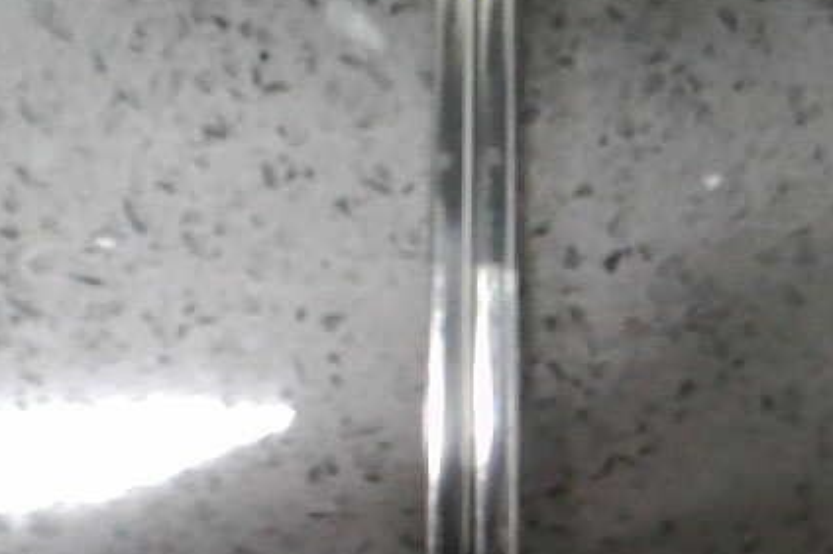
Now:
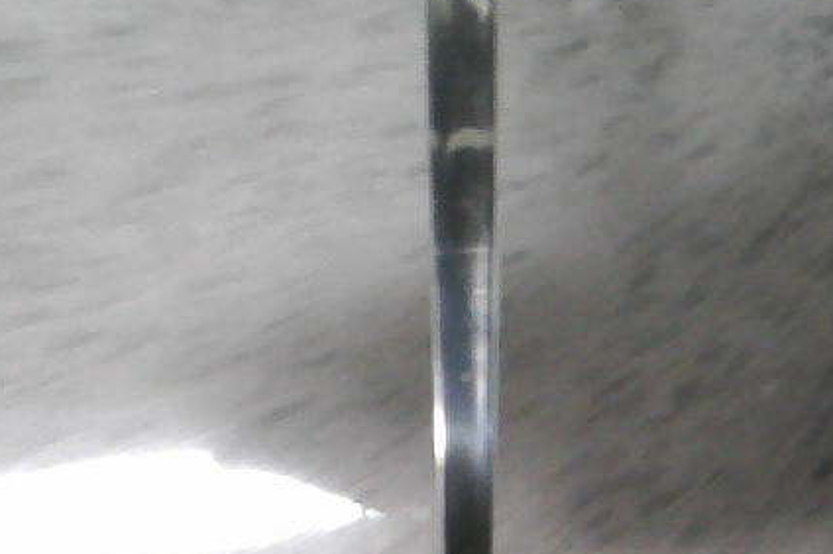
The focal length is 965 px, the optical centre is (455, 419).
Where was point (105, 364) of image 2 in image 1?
[329, 212]
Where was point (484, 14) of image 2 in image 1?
moved
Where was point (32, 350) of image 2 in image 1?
[228, 177]
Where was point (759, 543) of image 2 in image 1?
out of view
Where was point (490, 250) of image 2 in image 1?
moved
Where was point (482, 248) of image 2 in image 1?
moved
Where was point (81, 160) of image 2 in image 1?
out of view
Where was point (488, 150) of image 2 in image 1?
moved
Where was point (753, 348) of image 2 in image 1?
out of view
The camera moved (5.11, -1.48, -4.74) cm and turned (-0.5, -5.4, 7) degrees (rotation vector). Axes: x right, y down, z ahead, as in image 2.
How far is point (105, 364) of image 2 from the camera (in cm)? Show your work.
Match in image 1: (329, 212)
Lens distortion: small
Without the rotation = (329, 212) rotated by (0.5, 5.4, -7) degrees = (396, 216)
Disparity in x = 396 − 105 = 291 px
Pixels from centre = 396 − 455 = -59 px
Depth = (focal length × move right − pixels from centre × move ahead) ÷ disparity = (965 × 5.11 − (-59) × (-4.74)) ÷ 291 = (4931.15 − 279.66) ÷ 291 = 4651.49 ÷ 291 = 16.0 cm
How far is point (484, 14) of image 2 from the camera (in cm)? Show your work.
Match in image 1: it moved, so can't triangulate
Depth by eye ≈ 8.4 cm
